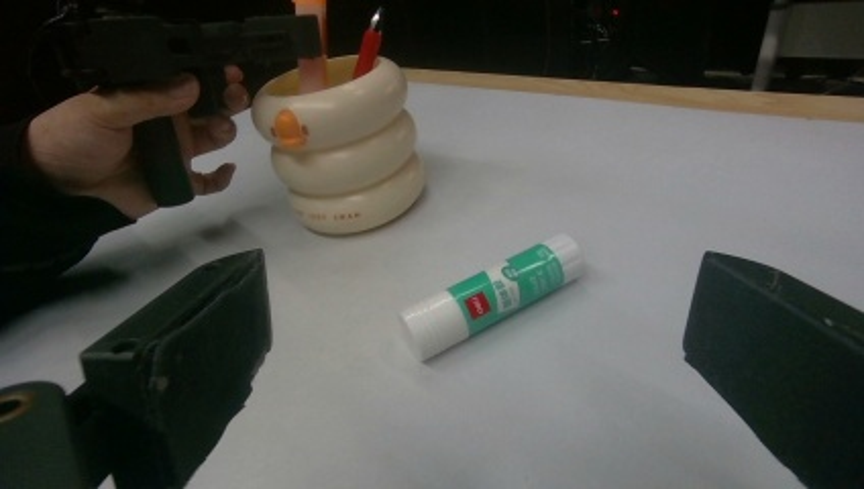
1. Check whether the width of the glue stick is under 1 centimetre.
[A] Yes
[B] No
B
